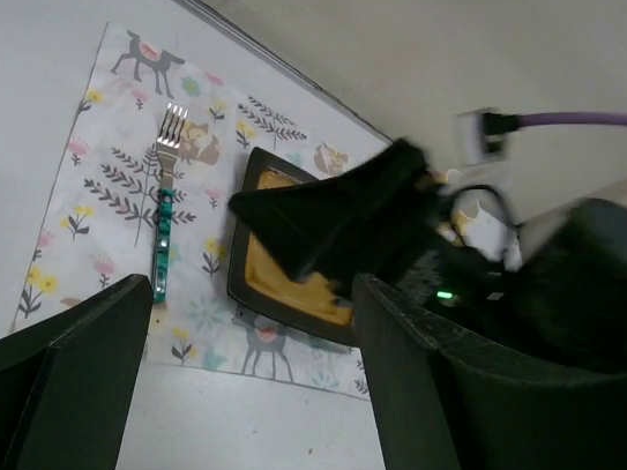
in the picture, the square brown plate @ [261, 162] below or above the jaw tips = above
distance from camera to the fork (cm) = 49
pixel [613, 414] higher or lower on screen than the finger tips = lower
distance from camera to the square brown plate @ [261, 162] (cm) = 52
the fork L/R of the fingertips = left
